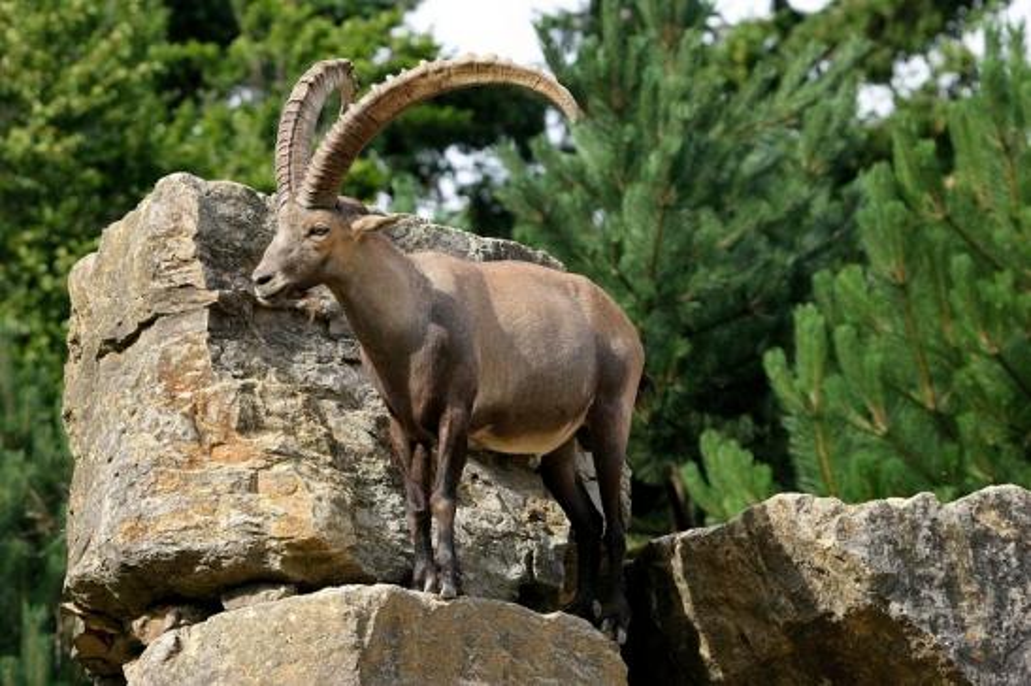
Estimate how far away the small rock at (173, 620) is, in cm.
1943.7
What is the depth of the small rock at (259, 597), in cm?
1898.4
